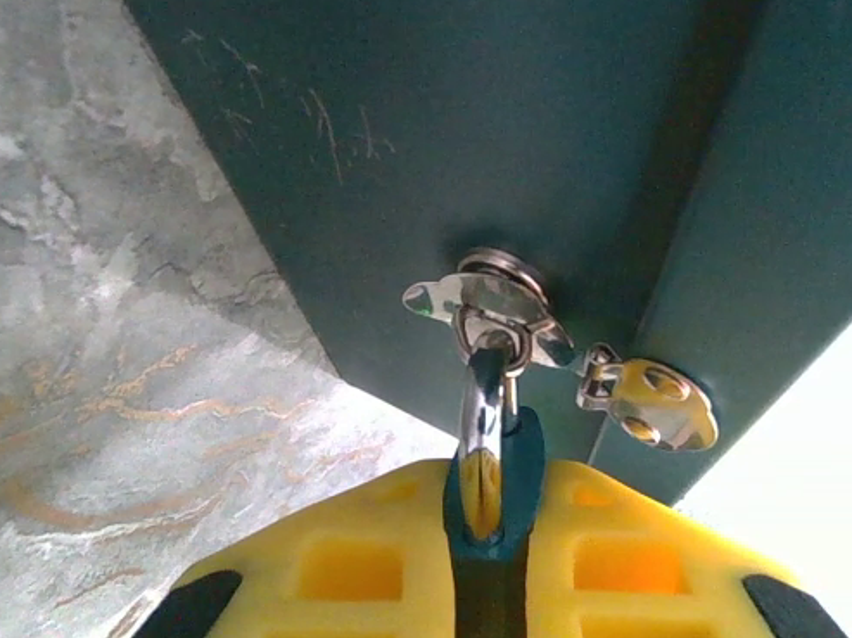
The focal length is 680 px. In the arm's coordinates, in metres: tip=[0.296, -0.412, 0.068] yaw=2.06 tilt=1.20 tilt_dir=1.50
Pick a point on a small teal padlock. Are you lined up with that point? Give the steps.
Small teal padlock: pixel (515, 478)
Where the gripper would land if lowered vertically: (199, 363)
Gap right in the picture: about 0.000 m
Gap up in the picture: about 0.015 m, ignoring height (the point only appears below the landing spot because of the viewpoint)
Picture right, in the arm's axes = (cos(yaw), sin(yaw)) = (cos(2.06), sin(2.06)) = (-0.470, 0.883)
Picture up, in the arm's axes = (-sin(yaw), cos(yaw)) = (-0.883, -0.470)
Move = gap right * picture right + gap up * picture up = 0.000 * (-0.470, 0.883) + 0.015 * (-0.883, -0.470) = (-0.013, -0.007) m
Goal = tip + move = (0.296, -0.412) + (-0.013, -0.007) = (0.283, -0.419) m
Length of the move = sqrt((-0.013)^2 + (-0.007)^2) = 0.015 m
Lined up (within 0.02 m)? 0.015 < 0.02, so yes
